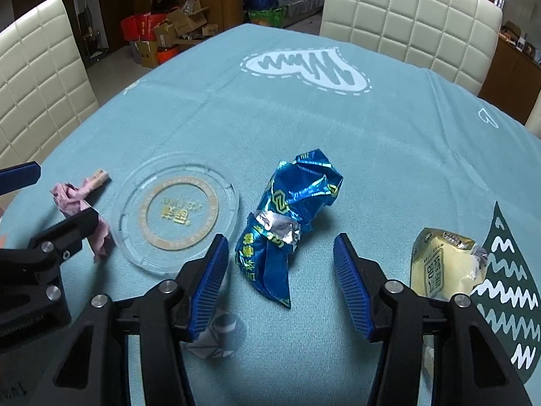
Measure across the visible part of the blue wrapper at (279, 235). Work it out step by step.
Physical size: about 8.5 cm
Endpoints: (256, 290), (317, 149)
Size in the image = sqrt((317 - 256)^2 + (290 - 149)^2) = 154 px
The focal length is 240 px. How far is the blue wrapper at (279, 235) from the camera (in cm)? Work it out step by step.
Distance = focal length * physical size / size in the image = 240 * 8.5 / 154 = 13.2 cm
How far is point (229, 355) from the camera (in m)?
0.098
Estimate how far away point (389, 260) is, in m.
0.134
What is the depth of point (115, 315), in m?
0.060
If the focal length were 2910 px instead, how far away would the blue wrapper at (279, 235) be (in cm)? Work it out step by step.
Distance = focal length * physical size / size in the image = 2910 * 8.5 / 154 = 160.6 cm
